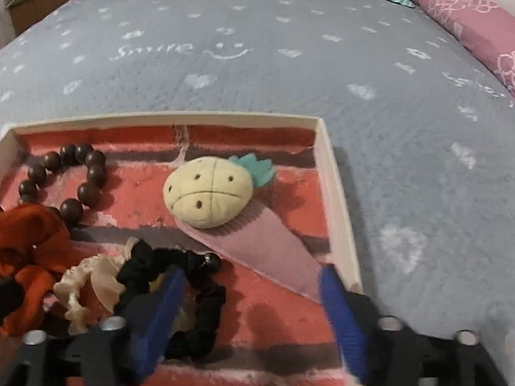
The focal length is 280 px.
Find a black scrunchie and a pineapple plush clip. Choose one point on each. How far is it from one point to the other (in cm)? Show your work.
Black scrunchie: pixel (194, 297), depth ≈ 15.0 cm
Pineapple plush clip: pixel (208, 192), depth ≈ 16.1 cm
Offset in the image plane ≈ 6.0 cm
Depth offset = 16.1 − 15.0 = 1.1 cm
Straight-line distance = √(offset in the image plane² + depth offset²) = √(6.0² + 1.1²) = 6.1 cm
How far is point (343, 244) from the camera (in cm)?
16.2
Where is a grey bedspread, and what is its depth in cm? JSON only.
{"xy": [432, 122], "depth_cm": 28.6}
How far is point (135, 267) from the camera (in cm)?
12.7
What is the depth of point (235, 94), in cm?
30.8
